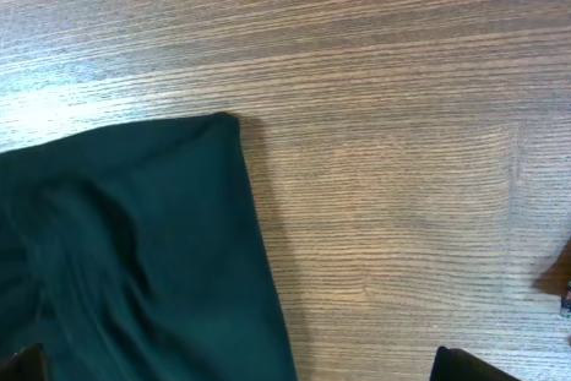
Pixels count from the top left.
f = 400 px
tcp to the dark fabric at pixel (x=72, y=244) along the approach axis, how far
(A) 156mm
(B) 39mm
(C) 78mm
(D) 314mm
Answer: A
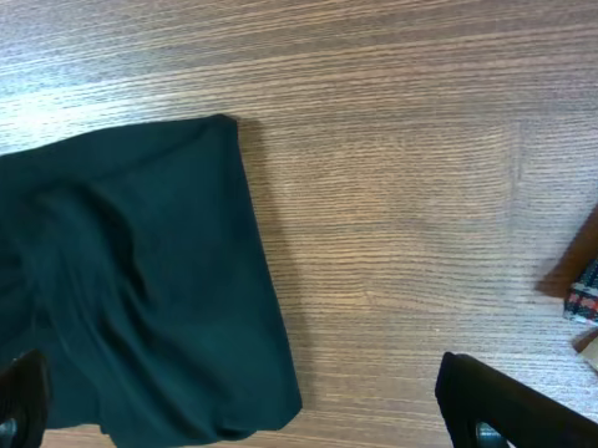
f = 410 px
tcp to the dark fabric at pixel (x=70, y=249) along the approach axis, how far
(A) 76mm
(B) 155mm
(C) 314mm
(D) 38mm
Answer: B
